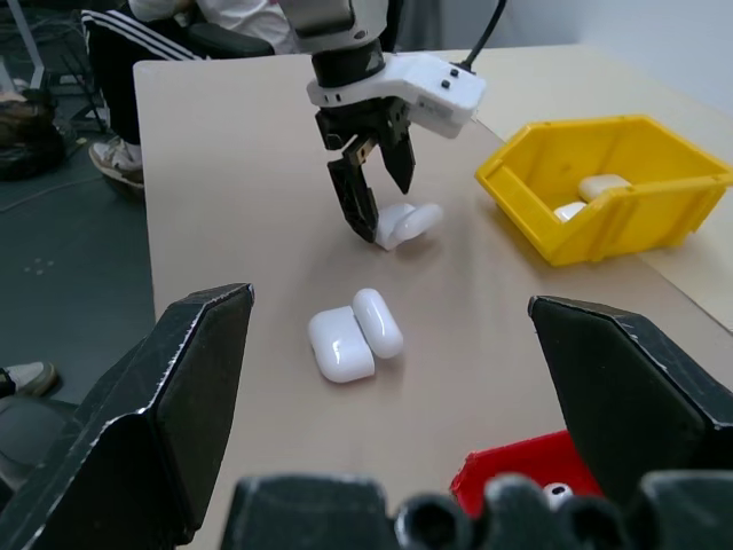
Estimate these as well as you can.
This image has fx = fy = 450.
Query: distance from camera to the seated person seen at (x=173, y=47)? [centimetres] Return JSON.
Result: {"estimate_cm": 103.3}
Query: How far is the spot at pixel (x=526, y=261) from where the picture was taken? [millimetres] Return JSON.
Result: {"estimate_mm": 358}
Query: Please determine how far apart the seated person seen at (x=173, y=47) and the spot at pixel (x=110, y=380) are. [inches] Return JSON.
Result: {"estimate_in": 46.4}
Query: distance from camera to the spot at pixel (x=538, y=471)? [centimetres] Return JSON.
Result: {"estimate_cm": 22.4}
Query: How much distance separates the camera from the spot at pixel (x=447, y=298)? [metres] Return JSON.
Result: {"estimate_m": 0.322}
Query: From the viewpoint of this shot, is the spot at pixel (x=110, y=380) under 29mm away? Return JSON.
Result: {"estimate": false}
